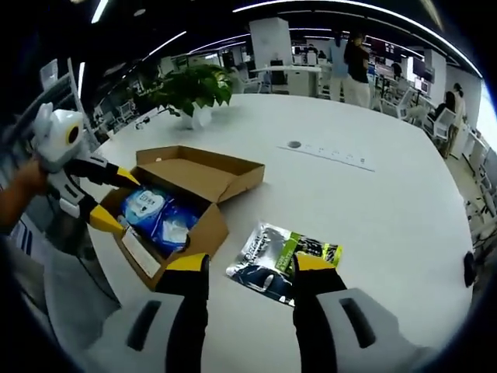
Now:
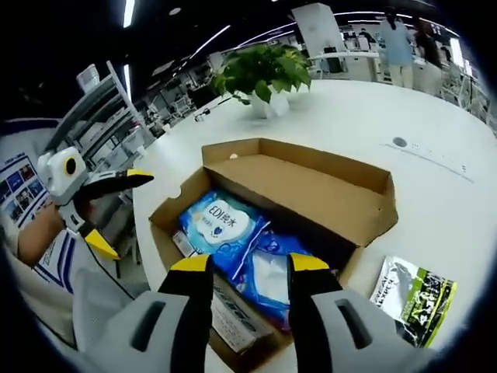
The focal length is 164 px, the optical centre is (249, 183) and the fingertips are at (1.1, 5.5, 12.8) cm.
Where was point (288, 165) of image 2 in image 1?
[195, 165]
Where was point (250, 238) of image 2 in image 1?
[161, 209]
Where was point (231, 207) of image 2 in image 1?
[153, 193]
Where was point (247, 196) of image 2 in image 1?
[163, 185]
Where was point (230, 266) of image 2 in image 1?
[150, 229]
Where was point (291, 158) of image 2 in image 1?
[199, 160]
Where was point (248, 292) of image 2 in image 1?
[158, 240]
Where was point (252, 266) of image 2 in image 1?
[162, 226]
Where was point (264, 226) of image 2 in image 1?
[170, 201]
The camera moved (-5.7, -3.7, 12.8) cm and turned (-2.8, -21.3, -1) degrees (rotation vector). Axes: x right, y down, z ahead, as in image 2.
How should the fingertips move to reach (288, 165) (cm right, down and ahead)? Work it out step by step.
In image 1: (195, 165)
Lens distortion: too large to triangulate
Depth ≈ 31.1 cm
Right of the camera ≈ 7.6 cm
Down from the camera ≈ -3.5 cm
From the fingertips = (right, down, depth) - fingertips = (7.6, -3.5, 31.1) - (1.1, 5.5, 12.8) = (6.5, -9.0, 18.3) cm
If I closed now, would that point be between the fingertips? no
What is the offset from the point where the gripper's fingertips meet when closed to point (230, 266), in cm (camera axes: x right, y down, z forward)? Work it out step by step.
In image 1: (150, 229)
Lens distortion: noticeable, but triangulation still works here
Without the rotation = (150, 229) rotated by (2.8, 21.3, 1) degrees = (221, 214)
Disparity in y = 214 - 266 = -52 px
Pixels from centre = 214 - 183 = 31 px
Depth = (focal length · move down - pixels from centre · move ahead) / disparity = (164 · (-3.7) - 31 · 12.8) / (-52) = (-606.8 - 396.8) / (-52) = -1003.6 / (-52) = 19.3 cm
Right of the camera ≈ -2.5 cm
Down from the camera ≈ 10.9 cm
From the fingertips = (right, down, depth) - fingertips = (-2.5, 10.9, 19.3) - (1.1, 5.5, 12.8) = (-3.6, 5.4, 6.5) cm
If I closed now, would that point be between the fingertips? no
